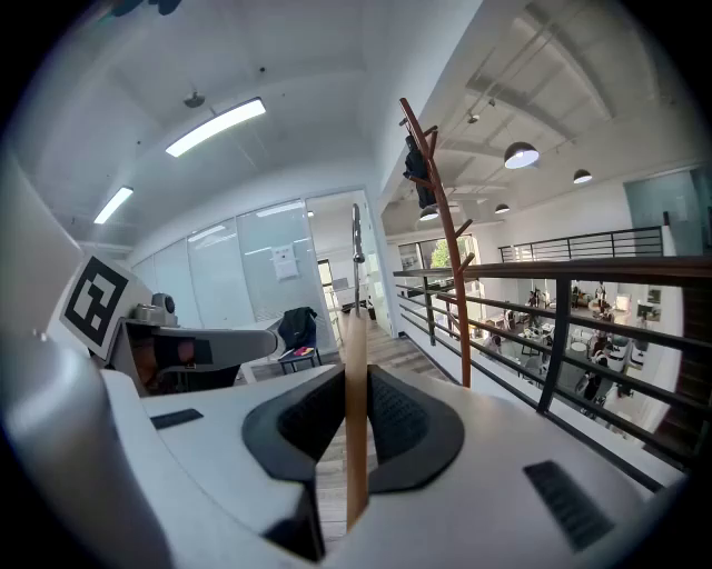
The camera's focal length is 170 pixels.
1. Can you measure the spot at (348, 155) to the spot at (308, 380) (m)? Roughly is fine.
3.0
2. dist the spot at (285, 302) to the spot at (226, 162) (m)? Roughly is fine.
2.5
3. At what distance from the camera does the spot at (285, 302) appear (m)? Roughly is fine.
2.4
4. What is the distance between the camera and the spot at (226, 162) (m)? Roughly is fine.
1.9
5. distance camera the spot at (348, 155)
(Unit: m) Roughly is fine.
2.3
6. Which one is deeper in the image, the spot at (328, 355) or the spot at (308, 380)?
spot at (328, 355)
